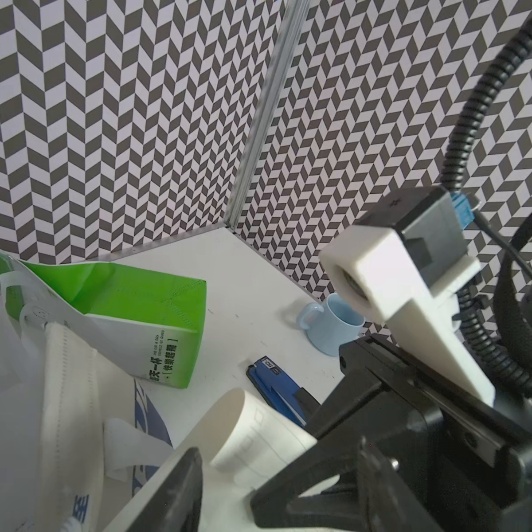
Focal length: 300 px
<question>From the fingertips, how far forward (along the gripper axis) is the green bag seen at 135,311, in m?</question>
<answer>About 0.256 metres, forward only.</answer>
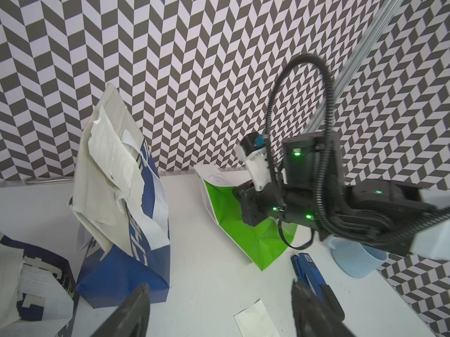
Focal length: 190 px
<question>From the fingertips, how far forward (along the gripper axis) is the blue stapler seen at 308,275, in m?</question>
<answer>About 0.234 metres, forward only.</answer>
